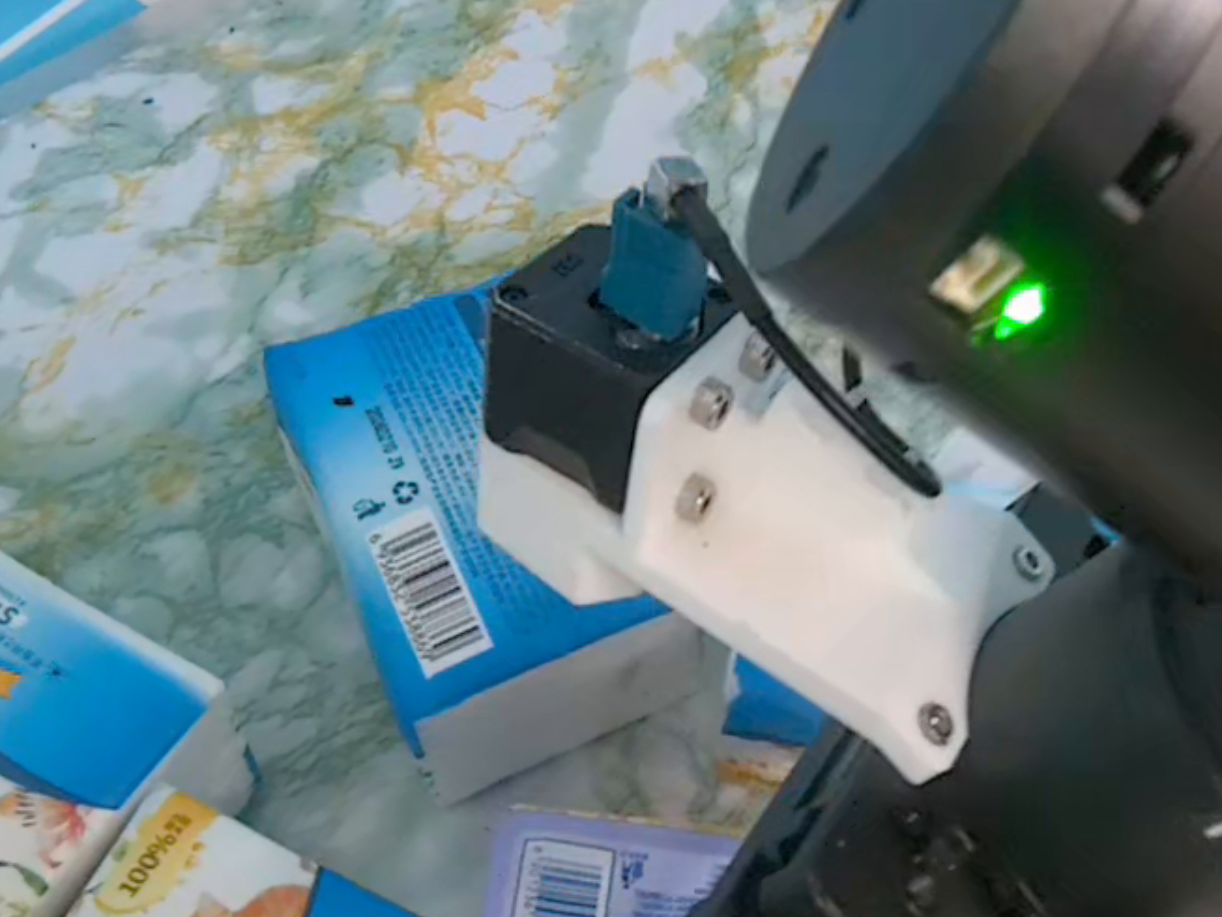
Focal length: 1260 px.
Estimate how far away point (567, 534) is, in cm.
18.8
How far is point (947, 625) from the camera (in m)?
0.184
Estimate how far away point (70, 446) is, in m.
0.435
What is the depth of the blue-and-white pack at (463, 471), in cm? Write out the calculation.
Real span ≈ 13.8 cm
Endpoints: (393, 313), (582, 741)
Apparent span = √((582 - 393)² + (741 - 313)²) = 468 px
Distance = focal length · real span / apparent span = 1260 · 13.8 / 468 = 37.2 cm
